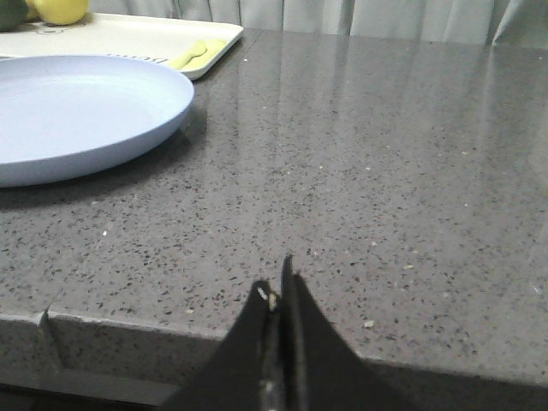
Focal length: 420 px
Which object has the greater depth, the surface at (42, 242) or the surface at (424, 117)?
surface at (424, 117)
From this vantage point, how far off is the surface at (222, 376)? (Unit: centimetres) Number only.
7.1
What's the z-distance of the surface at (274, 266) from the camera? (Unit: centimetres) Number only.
21.4
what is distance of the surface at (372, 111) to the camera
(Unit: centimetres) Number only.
40.6
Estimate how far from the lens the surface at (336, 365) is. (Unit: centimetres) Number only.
7.3
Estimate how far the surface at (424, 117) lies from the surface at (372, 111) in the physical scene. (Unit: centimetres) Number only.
4.8
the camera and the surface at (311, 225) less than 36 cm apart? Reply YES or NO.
YES
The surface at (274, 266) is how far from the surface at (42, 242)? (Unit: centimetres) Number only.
12.3
